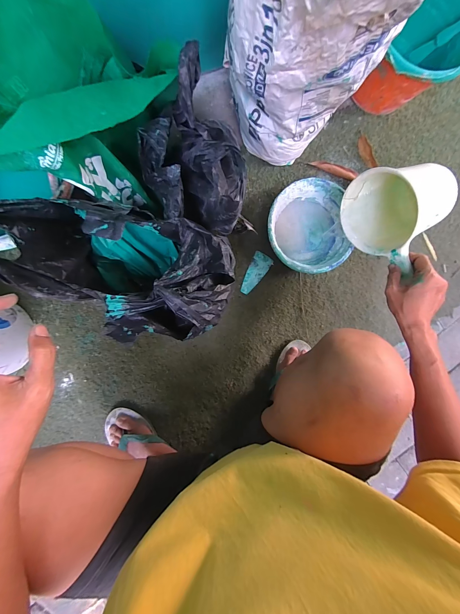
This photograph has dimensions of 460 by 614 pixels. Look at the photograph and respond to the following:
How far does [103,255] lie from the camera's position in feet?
1.412

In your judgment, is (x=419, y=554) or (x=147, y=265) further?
(x=147, y=265)

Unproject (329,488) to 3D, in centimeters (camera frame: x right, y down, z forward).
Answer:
(8.3, 15.2, 20.6)

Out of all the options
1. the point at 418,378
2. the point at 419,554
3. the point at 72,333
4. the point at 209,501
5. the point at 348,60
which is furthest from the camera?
the point at 72,333

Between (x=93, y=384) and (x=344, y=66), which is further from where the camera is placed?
(x=93, y=384)

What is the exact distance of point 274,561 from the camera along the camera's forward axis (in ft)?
0.571

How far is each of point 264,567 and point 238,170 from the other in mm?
389

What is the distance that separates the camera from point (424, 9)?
498 millimetres

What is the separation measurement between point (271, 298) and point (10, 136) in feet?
1.653

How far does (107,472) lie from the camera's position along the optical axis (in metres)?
0.331

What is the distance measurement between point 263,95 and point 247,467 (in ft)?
1.721

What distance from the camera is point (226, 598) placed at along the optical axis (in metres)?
0.164

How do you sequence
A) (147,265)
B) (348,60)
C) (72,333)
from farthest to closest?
(72,333)
(147,265)
(348,60)

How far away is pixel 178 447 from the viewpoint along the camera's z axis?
0.617 metres

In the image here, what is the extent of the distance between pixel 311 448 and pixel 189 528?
15.0 cm

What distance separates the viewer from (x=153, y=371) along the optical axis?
582mm

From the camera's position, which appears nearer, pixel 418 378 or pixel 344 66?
pixel 344 66

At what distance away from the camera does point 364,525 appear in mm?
179

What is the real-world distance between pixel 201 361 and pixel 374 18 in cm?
58.6

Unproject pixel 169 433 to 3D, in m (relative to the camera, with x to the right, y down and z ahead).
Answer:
(-0.151, 0.316, 0.615)

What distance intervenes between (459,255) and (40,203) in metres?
0.920

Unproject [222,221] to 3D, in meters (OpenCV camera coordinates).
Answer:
(-0.011, -0.129, 0.370)

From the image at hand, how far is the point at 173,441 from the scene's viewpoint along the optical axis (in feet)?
2.022
